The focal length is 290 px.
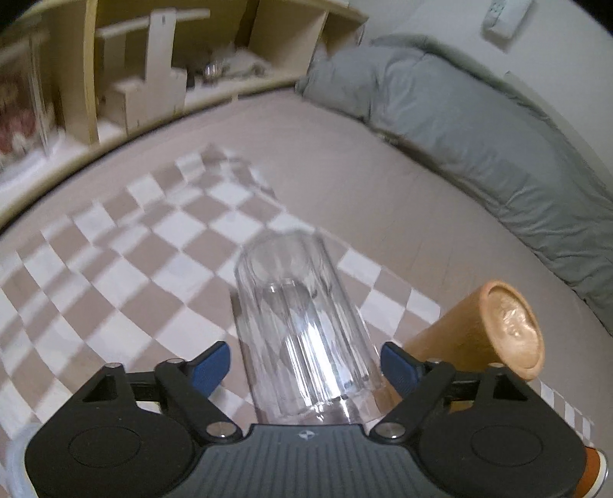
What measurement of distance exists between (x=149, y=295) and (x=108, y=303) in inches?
1.41

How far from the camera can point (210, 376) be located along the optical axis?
0.361 ft

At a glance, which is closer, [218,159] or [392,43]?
[218,159]

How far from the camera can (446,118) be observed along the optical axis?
23.13 inches

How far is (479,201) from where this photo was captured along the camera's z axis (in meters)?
0.663

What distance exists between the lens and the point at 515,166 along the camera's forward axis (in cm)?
58.0

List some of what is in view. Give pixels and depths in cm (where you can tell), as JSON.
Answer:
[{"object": "tan wooden cup", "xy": [479, 337], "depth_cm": 12.9}, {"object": "clear ribbed glass cup", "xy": [303, 326]}, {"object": "checkered cloth", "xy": [115, 268], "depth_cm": 20.5}]

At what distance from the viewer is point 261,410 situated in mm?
182

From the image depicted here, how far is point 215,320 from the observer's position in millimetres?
210

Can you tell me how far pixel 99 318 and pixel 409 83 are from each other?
0.807 meters

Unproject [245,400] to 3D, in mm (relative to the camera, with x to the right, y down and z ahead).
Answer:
(-41, 84, 183)

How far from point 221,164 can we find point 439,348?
0.338m

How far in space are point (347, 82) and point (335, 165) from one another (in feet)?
1.014

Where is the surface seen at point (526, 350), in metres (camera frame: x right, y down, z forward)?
(0.129, 0.042, 0.127)

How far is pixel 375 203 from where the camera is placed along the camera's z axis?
487 mm

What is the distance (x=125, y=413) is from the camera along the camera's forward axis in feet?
0.197

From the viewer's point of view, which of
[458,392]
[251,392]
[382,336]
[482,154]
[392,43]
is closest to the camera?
[458,392]

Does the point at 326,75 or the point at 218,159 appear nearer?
the point at 218,159
